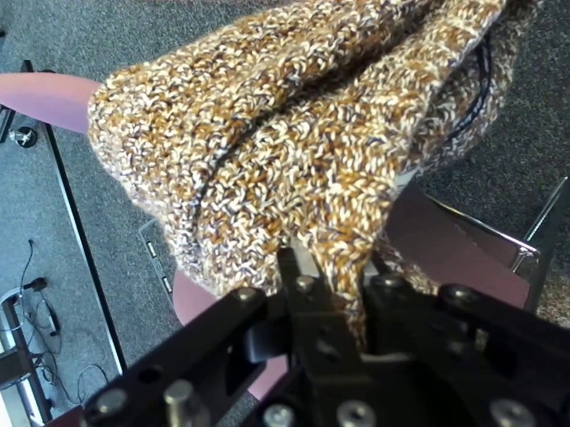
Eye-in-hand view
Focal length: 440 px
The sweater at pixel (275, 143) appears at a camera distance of 18.2 cm.
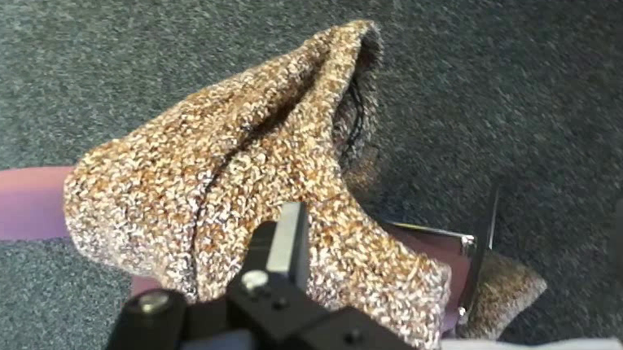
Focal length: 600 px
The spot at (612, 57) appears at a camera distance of 98.7 cm.
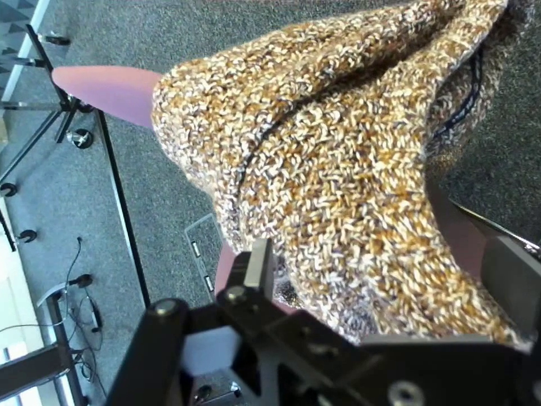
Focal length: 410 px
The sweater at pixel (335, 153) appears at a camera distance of 19.5 cm.
